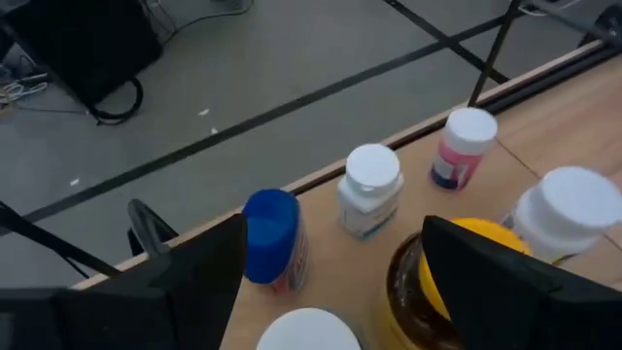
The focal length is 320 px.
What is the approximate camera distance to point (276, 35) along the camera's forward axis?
2105mm

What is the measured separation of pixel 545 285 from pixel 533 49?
2.196 meters

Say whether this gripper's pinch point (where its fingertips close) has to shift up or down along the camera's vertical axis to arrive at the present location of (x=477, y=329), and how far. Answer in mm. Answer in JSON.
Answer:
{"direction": "down", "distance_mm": 19}

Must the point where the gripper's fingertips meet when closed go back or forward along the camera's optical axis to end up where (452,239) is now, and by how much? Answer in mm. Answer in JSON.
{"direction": "back", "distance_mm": 20}

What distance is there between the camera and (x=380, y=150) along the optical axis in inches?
9.28

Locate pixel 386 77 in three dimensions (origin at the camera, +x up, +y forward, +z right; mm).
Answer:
(565, 1761, 410)

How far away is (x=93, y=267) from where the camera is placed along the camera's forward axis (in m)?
0.260

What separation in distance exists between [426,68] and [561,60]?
4.741ft

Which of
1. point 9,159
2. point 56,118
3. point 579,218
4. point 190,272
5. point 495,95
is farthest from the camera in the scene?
point 56,118

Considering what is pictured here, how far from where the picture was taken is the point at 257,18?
2.250 meters

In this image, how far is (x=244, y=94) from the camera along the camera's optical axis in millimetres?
1788

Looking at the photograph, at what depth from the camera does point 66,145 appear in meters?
1.695

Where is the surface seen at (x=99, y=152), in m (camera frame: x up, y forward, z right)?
(0.136, 1.642, -1.125)

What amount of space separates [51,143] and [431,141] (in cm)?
209.3

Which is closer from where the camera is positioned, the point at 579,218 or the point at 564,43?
the point at 579,218

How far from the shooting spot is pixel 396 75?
5.788ft

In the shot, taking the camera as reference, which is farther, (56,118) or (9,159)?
(56,118)

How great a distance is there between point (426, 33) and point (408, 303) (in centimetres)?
215.5

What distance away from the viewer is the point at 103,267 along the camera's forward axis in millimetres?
267

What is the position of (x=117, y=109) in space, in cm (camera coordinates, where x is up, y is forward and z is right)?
(39.6, 180.1, -113.2)

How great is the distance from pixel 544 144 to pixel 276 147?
1257 mm

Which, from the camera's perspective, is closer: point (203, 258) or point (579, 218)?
point (203, 258)

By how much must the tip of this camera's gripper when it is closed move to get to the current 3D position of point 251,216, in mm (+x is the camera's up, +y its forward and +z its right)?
(-6, 94, -50)

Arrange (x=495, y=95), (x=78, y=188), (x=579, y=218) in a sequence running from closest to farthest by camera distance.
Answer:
(x=579, y=218), (x=495, y=95), (x=78, y=188)

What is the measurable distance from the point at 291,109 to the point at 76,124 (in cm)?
124.3

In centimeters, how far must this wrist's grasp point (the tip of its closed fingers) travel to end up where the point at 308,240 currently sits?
18.4

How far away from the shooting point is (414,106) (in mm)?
1611
